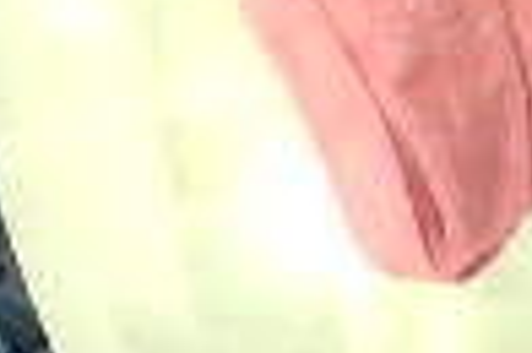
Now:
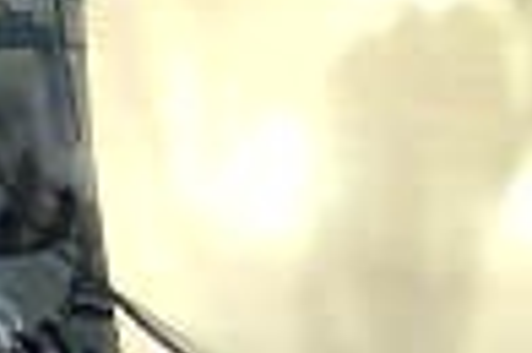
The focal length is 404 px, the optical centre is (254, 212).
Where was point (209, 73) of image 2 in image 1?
[99, 312]
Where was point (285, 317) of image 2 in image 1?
out of view
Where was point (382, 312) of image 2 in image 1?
out of view
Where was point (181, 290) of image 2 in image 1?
out of view
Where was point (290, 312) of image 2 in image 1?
out of view
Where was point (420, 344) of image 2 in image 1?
out of view
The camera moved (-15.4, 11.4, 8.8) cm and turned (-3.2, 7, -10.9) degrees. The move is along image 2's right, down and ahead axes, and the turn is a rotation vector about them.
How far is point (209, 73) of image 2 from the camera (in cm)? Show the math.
In image 1: (99, 312)
Lens distortion: too large to triangulate
Estimated depth: about 21.6 cm
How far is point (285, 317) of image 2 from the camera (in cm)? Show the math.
In image 1: out of view, so can't triangulate
Estimated depth: about 24.2 cm
